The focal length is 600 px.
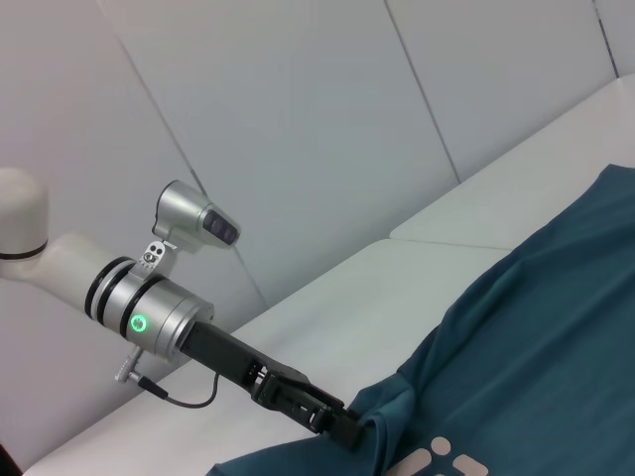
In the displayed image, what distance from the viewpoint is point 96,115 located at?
813mm

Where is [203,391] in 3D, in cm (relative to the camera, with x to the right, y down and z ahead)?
(-14.8, 18.6, 75.4)

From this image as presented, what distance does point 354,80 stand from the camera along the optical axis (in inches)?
37.61

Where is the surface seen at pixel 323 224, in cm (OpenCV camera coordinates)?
(0.2, -2.8, 96.1)

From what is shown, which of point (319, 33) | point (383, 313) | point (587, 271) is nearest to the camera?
point (587, 271)

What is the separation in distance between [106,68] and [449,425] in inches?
25.32

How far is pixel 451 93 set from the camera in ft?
3.368

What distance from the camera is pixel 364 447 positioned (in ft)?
1.549

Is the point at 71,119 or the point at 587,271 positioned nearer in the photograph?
the point at 587,271

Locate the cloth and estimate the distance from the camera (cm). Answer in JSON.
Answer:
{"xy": [536, 347], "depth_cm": 49.7}

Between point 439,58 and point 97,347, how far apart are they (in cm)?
70.0

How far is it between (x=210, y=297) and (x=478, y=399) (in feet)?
1.725

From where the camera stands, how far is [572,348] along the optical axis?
0.477 meters

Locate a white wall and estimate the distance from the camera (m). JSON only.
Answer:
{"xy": [299, 119], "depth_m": 0.925}

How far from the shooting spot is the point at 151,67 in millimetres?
833

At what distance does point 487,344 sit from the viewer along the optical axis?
537 millimetres

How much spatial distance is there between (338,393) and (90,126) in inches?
19.64

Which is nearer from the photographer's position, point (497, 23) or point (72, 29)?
point (72, 29)

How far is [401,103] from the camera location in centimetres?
99.3
